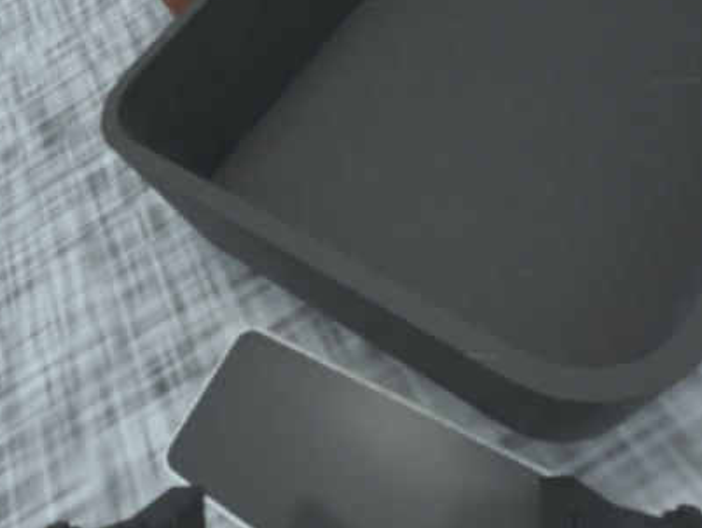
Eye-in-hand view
Less than 12 cm between the lens and the bin at [519, 118]?
Answer:
no
Estimate depth: the phone at [371, 499].
Answer:
15.7 cm
Tell me the distance from the viewpoint to the surface at [402, 453].
Answer:
16.1 cm
How much deeper does the surface at [360, 63] sit in the image than the surface at [390, 177]?
Answer:
4.2 cm
Which has the larger depth value, the surface at [51, 380] or the surface at [559, 224]?
Answer:
the surface at [51, 380]
How far is it from the surface at [559, 224] over to the bin at [519, 118]?
Answer:
6.0 cm
So how much further back is the surface at [238, 147] than the surface at [325, 392], then?
Answer:
8.5 cm
Kindly provide the distance between the surface at [390, 177] and the surface at [402, 453].
Answer:
12.5 cm
